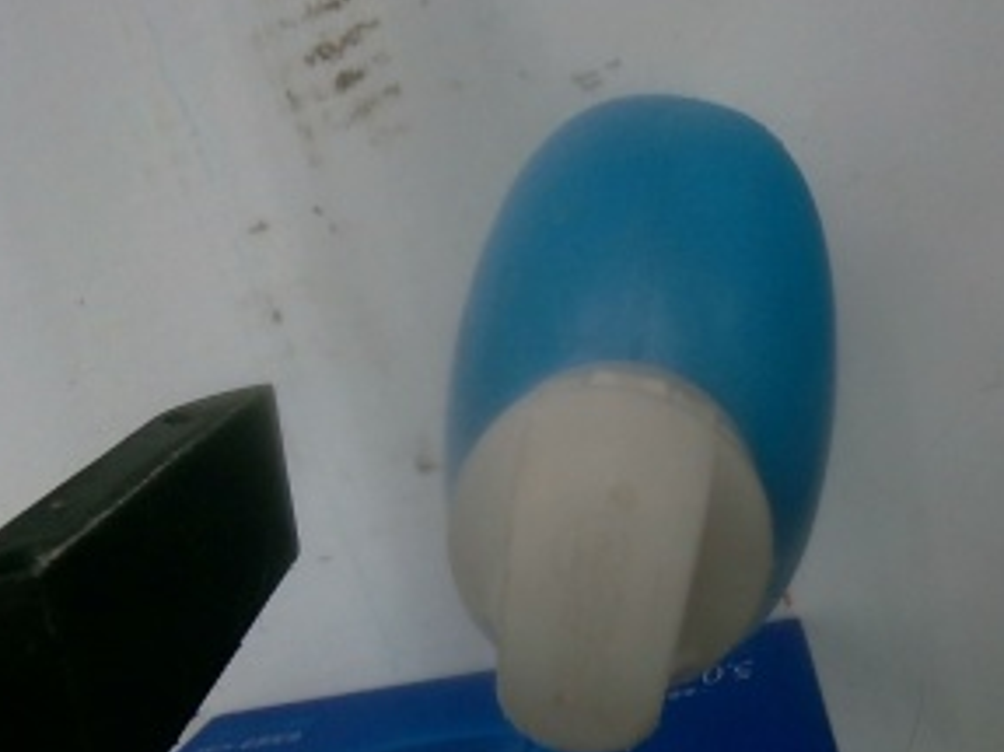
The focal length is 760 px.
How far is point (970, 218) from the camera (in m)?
0.238
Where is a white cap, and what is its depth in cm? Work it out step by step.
Pixel: (613, 543)
Opposite edges: (553, 382), (667, 691)
Apparent size = √((667 − 553)² + (691 − 382)²) = 329 px
Real size ≈ 3.1 cm
Depth = focal length × real size / apparent size = 760 × 3.1 / 329 = 7.2 cm
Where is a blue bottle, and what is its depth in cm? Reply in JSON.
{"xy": [638, 442], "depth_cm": 7.0}
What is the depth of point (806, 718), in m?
0.217
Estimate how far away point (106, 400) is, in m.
0.292
